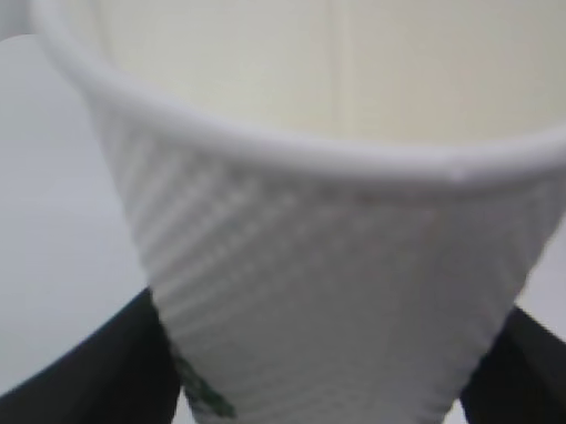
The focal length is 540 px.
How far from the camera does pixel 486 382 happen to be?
0.324 ft

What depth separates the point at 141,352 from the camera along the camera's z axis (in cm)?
9.6

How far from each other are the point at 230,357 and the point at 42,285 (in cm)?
27.9

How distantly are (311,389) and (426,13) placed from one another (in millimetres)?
71

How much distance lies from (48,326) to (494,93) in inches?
10.76

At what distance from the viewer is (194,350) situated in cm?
8.6

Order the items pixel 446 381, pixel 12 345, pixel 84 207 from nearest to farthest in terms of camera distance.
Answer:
pixel 446 381
pixel 12 345
pixel 84 207

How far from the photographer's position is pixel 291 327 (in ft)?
0.225

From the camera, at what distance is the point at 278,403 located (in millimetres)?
83

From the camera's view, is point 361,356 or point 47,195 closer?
point 361,356

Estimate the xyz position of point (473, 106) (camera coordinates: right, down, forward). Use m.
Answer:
(0.036, -0.020, 0.102)

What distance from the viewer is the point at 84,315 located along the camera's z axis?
12.04 inches

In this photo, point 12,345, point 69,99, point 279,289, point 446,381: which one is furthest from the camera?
point 69,99

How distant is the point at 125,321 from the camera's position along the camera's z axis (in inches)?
3.94

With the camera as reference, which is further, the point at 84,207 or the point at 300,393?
the point at 84,207

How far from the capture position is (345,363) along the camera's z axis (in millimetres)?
72

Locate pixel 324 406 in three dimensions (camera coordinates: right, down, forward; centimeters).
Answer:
(0.6, 2.8, 8.1)

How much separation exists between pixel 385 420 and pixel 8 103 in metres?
0.515

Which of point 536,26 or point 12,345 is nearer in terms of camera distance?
point 536,26

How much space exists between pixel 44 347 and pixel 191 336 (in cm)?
23.9

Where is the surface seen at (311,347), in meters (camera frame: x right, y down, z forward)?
(0.004, 0.017, 0.071)

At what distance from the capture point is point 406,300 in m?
0.064

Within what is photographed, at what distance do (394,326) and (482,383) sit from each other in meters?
0.044
